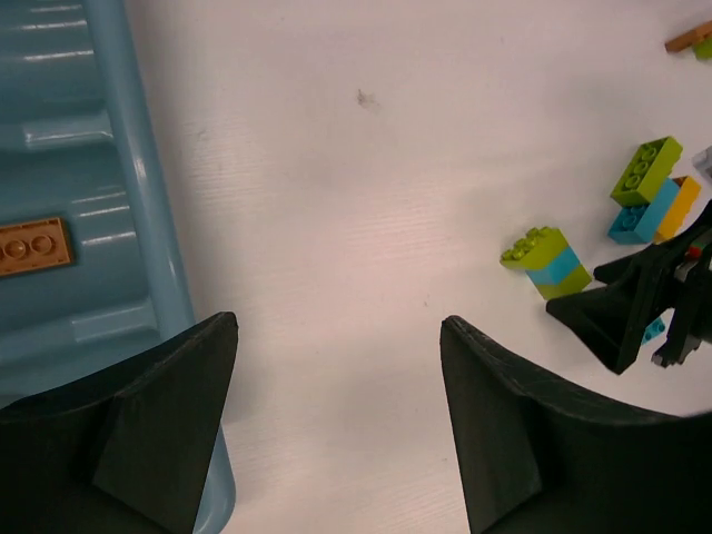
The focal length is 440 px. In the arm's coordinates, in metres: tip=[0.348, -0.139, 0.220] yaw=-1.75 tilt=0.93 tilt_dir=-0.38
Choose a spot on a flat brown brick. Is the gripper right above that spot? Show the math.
Flat brown brick: at (33, 246)
Going straight down, the gripper lands at: (279, 300)
Gap right in the picture ≈ -0.167 m
Gap up in the picture ≈ 0.037 m
Picture right, in the arm's axes = (cos(yaw), sin(yaw)) = (cos(-1.75), sin(-1.75)) = (-0.178, -0.984)
Picture up, in the arm's axes = (-sin(yaw), cos(yaw)) = (0.984, -0.178)
Move = gap right × picture right + gap up × picture up = -0.167 × (-0.178, -0.984) + 0.037 × (0.984, -0.178) = (0.066, 0.158) m
Target = tip + move = (0.348, -0.139) + (0.066, 0.158) = (0.414, 0.019) m
Length of the move = √(0.066² + 0.158²) = 0.171 m
Lined up (within 0.02 m)? 0.171 ≥ 0.02, so no
